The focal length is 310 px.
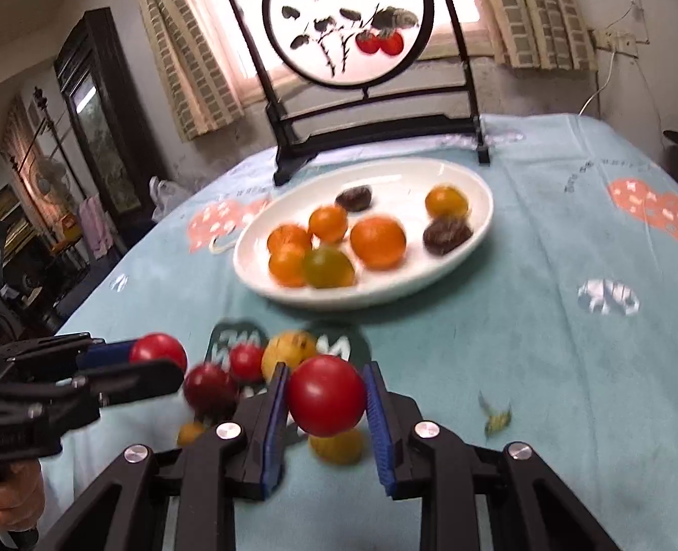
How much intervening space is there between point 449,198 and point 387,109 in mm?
928

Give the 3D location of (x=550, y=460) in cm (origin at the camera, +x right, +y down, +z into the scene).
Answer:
(10.7, 8.9, 10.8)

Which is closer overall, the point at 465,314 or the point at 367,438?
the point at 367,438

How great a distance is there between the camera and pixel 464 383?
6.41 inches

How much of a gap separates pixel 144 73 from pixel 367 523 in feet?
6.108

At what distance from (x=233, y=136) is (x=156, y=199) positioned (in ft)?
1.484

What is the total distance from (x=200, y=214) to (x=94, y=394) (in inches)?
17.98

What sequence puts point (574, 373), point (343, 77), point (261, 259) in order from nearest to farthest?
point (574, 373), point (261, 259), point (343, 77)

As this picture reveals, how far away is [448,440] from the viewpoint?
7.2 cm

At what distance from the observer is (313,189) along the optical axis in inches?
15.62

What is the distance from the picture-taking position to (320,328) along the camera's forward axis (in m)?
0.232

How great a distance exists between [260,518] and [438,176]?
0.360 m

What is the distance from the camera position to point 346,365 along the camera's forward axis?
11.2 centimetres

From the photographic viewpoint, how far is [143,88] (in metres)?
1.195

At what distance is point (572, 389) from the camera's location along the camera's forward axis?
0.130m

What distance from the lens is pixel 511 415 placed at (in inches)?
5.32

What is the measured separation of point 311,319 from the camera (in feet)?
0.795

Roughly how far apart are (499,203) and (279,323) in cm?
25.4

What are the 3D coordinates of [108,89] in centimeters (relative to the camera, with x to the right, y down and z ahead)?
(-114.1, -96.6, 104.0)

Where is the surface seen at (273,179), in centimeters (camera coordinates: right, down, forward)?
(-11.5, -17.3, 53.0)

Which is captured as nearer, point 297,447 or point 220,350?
point 297,447

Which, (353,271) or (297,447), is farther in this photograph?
(353,271)

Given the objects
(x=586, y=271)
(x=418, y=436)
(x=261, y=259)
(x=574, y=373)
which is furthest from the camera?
(x=261, y=259)
